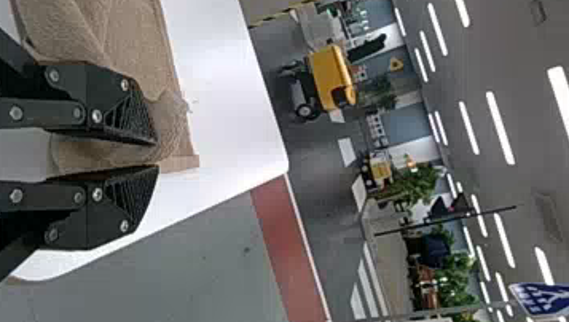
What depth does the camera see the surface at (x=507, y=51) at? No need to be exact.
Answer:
4.5 metres
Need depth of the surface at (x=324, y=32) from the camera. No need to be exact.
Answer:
7.1 metres
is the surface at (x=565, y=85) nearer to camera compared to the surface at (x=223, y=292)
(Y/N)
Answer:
N
